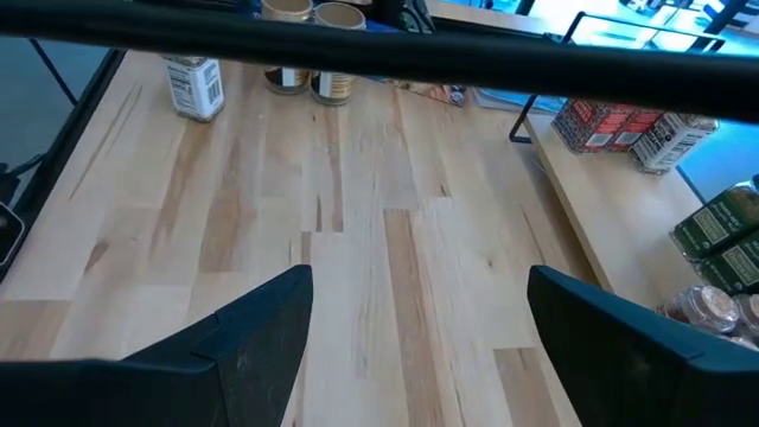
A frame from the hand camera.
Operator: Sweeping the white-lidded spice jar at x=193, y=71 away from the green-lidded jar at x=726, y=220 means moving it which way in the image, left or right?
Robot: left
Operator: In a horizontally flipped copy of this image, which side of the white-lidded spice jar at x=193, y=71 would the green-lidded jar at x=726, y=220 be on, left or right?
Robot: left
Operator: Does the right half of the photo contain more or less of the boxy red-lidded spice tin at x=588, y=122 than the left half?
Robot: more
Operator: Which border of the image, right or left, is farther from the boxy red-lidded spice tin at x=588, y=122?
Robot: left
